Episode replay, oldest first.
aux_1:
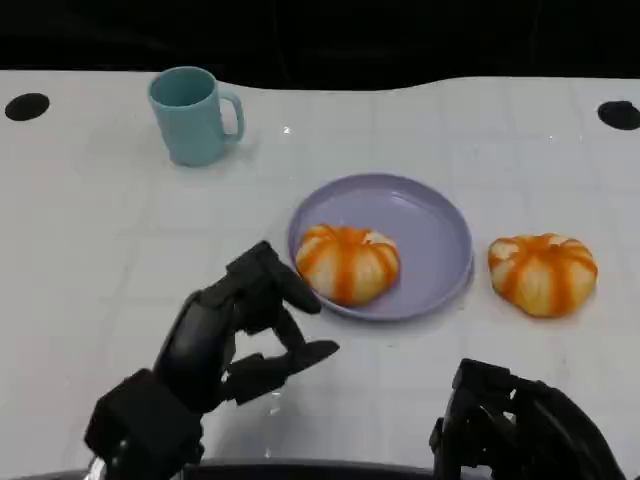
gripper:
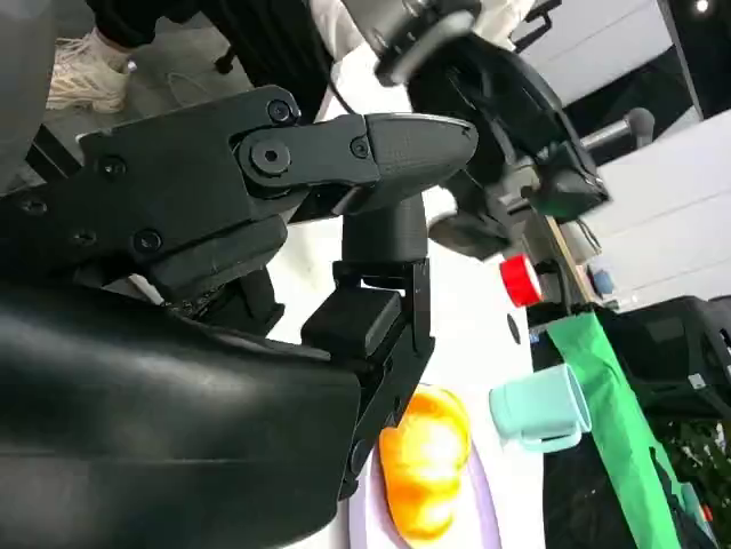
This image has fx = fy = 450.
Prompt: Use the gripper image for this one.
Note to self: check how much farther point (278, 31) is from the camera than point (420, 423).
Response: Point (278, 31) is farther from the camera than point (420, 423) by 16.4 inches.

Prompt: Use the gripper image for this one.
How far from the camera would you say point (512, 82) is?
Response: Looking through the camera, point (512, 82) is about 8.4 inches away.

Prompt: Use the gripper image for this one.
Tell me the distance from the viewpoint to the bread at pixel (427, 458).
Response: From where the picture was taken, the bread at pixel (427, 458) is about 12.0 inches away.

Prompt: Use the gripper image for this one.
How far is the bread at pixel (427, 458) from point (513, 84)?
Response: A string stretched from the bread at pixel (427, 458) to point (513, 84) would measure 9.2 inches.

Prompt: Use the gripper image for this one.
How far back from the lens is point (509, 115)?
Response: Along the camera's viewing axis, point (509, 115) is 8.6 inches out.

